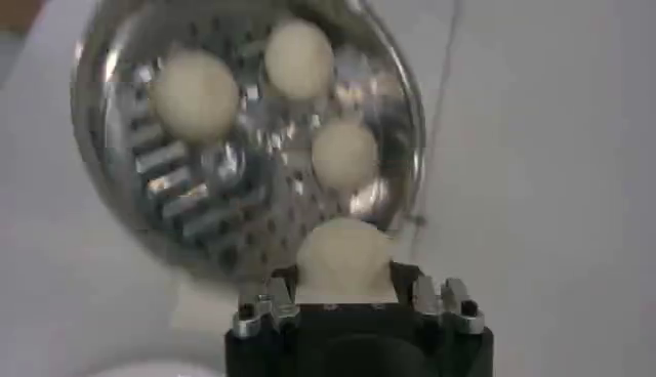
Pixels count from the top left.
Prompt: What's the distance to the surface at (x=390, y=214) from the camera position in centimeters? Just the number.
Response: 32

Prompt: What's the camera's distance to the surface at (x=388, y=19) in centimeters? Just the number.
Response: 62

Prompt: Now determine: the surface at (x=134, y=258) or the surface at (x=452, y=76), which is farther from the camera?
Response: surface at (x=452, y=76)

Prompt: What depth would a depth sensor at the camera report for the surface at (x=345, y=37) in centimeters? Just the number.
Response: 36

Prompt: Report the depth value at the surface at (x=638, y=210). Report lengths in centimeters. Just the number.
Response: 73

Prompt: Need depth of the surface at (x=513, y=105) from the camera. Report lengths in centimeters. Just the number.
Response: 65

